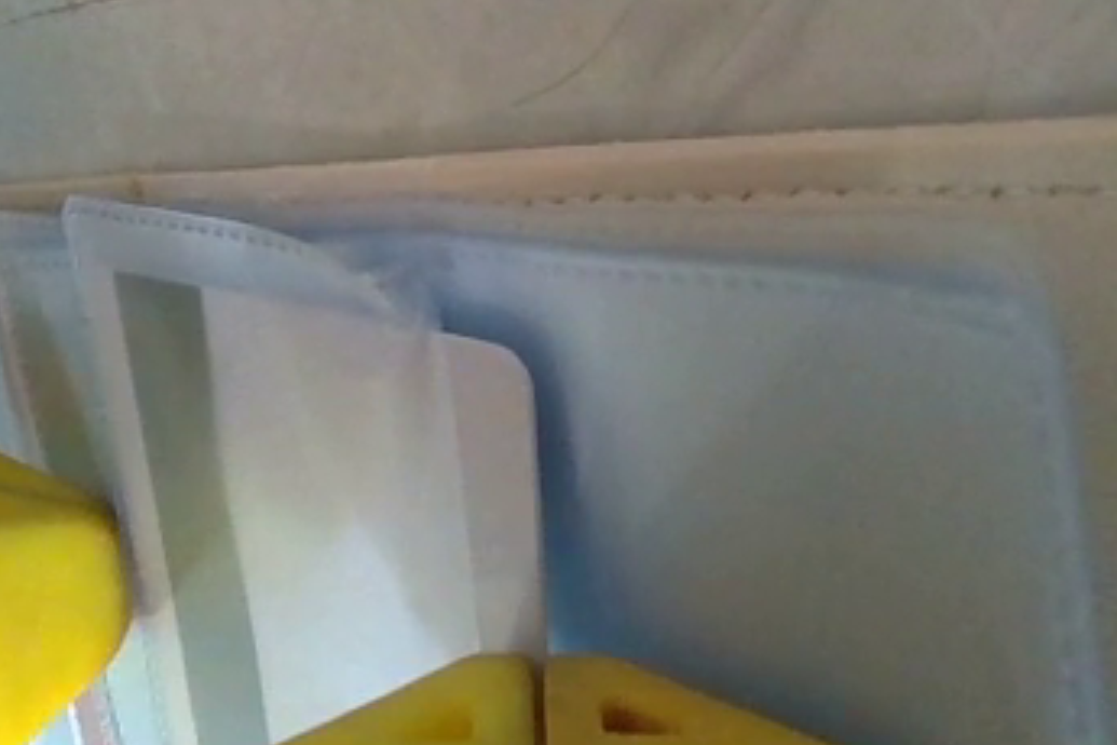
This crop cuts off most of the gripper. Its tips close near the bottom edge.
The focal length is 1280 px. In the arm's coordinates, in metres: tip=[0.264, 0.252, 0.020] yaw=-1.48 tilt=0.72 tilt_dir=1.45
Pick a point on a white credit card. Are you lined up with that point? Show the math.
White credit card: at (496, 487)
Spot straight below the gripper: (611, 669)
Error right in the picture ≈ -0.008 m
Error up in the picture ≈ 0.015 m
Picture right, in the arm's axes = (cos(yaw), sin(yaw)) = (cos(-1.48), sin(-1.48)) = (0.091, -0.996)
Picture up, in the arm's axes = (-sin(yaw), cos(yaw)) = (0.996, 0.091)
Move = error right * picture right + error up * picture up = -0.008 * (0.091, -0.996) + 0.015 * (0.996, 0.091) = (0.014, 0.009) m
Target = tip + move = (0.264, 0.252) + (0.014, 0.009) = (0.278, 0.261) m
Distance to move = sqrt(0.014^2 + 0.009^2) = 0.017 m
Lined up (within 0.02 m)? 0.017 < 0.02, so yes
